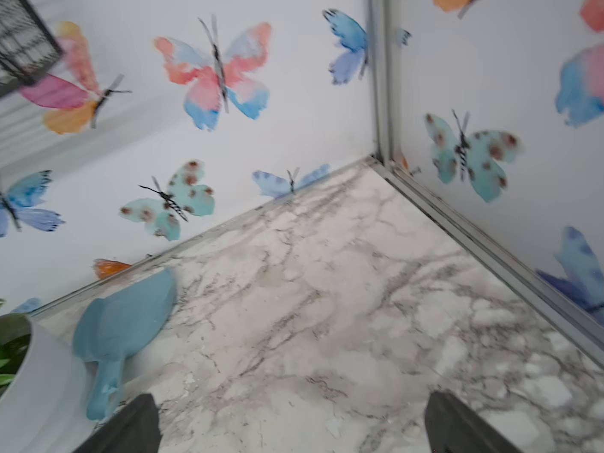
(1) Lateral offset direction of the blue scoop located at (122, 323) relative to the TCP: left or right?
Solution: Left
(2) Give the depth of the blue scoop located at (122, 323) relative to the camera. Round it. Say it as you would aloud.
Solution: Sixteen inches
